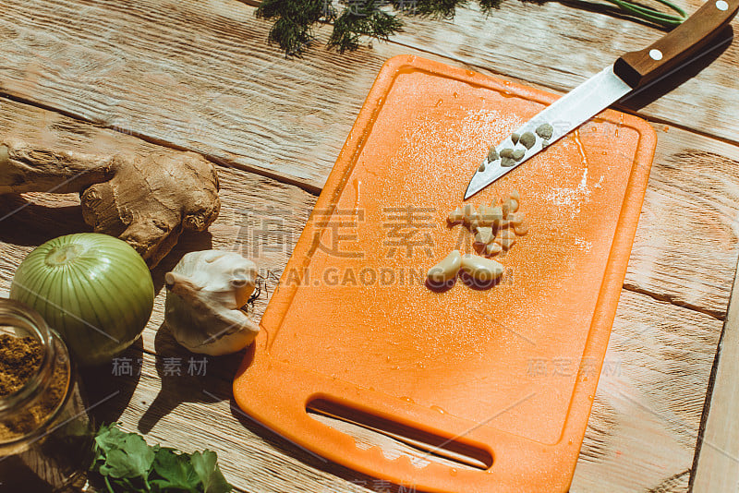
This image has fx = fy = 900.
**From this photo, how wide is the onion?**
About 6.9 cm, judging by the image.

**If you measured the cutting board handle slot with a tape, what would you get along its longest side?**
Best guess, 10.7 cm.

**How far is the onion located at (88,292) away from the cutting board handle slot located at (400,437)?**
Just about 18.4 cm.

